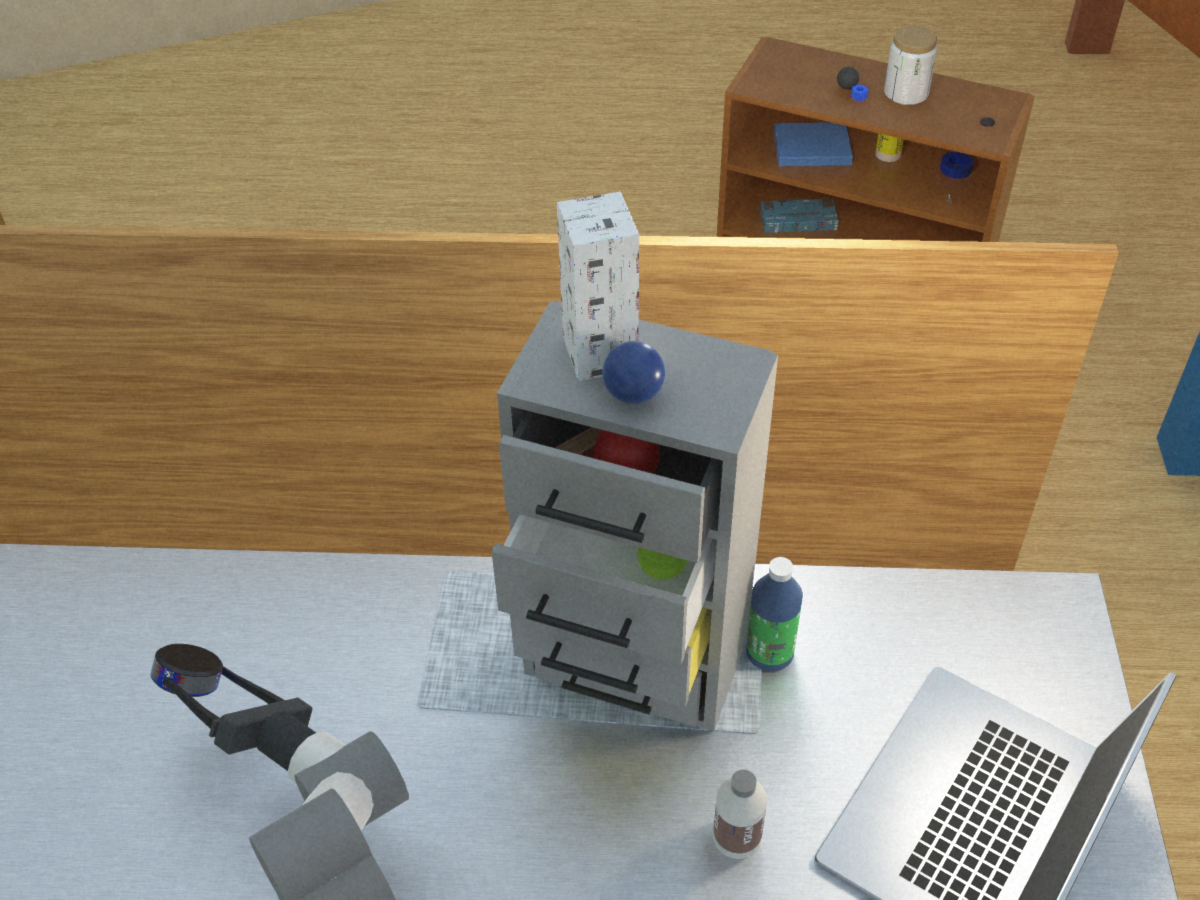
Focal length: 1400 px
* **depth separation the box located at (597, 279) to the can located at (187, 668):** 0.32 m
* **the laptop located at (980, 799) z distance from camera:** 1.77 m
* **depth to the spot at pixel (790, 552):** 2.54 m
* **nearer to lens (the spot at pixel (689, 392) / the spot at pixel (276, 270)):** The spot at pixel (689, 392)
